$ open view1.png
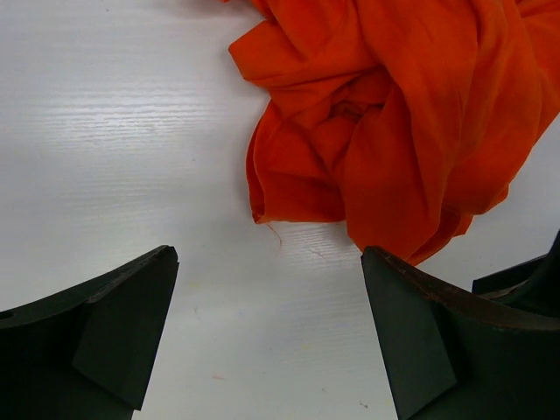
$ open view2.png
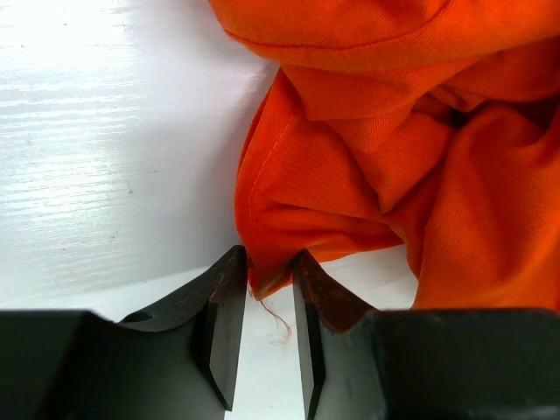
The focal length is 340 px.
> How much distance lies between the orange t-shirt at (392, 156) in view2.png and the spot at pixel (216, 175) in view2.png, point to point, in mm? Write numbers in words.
Sixty-four millimetres
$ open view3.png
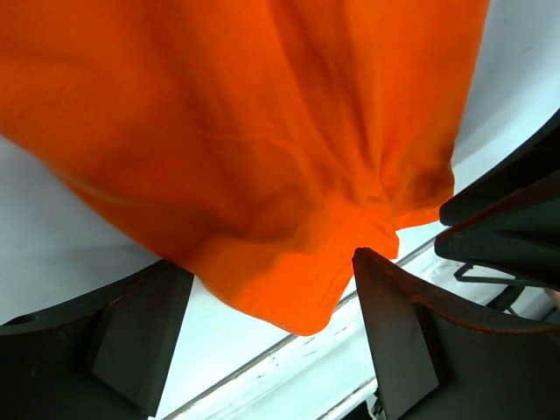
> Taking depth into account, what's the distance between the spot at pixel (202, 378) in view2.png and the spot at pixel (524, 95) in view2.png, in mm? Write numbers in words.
One hundred nineteen millimetres
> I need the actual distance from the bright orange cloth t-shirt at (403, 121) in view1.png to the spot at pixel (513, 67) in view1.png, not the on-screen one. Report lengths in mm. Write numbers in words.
Seventy-four millimetres
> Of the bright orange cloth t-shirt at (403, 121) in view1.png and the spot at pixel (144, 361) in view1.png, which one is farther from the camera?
The bright orange cloth t-shirt at (403, 121) in view1.png
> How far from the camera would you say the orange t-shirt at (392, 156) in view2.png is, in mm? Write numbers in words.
One hundred eleven millimetres
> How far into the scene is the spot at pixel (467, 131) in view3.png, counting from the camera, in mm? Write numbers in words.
Two hundred twenty millimetres
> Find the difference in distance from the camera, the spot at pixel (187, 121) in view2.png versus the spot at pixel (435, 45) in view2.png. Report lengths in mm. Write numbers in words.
Forty-six millimetres
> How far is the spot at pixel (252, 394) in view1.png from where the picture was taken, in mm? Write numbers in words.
Two hundred ninety-two millimetres
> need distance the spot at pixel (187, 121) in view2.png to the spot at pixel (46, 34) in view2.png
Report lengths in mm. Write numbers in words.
Forty-four millimetres
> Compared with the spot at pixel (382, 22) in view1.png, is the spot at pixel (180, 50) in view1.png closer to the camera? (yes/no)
No
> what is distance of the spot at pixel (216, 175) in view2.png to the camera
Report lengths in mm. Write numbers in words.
One hundred twenty-nine millimetres
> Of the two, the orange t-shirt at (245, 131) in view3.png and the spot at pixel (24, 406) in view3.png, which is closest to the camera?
The spot at pixel (24, 406) in view3.png
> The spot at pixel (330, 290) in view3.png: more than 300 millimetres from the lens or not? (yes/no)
No
